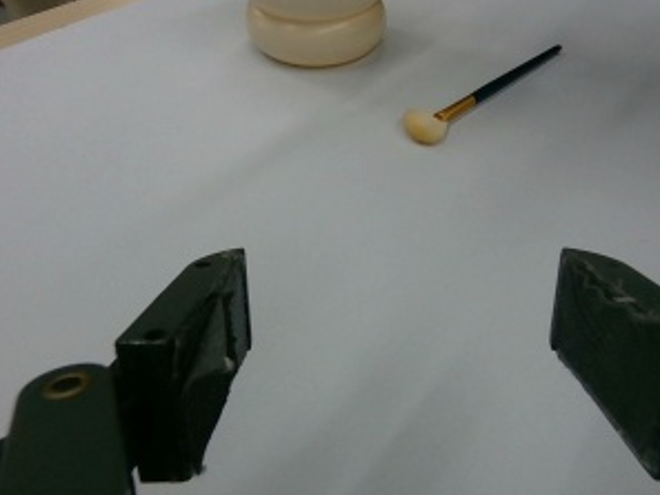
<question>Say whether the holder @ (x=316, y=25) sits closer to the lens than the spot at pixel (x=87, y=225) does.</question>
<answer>No.</answer>
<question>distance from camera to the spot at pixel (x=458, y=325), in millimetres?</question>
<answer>203 millimetres.</answer>
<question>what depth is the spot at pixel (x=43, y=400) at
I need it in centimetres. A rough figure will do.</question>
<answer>7 centimetres.</answer>
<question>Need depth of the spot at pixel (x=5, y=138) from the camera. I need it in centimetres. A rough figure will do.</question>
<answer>30 centimetres.</answer>
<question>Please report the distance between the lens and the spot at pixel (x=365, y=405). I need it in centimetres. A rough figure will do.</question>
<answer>18 centimetres.</answer>
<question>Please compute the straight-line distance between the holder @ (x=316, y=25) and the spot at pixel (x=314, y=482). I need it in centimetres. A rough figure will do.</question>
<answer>28 centimetres.</answer>
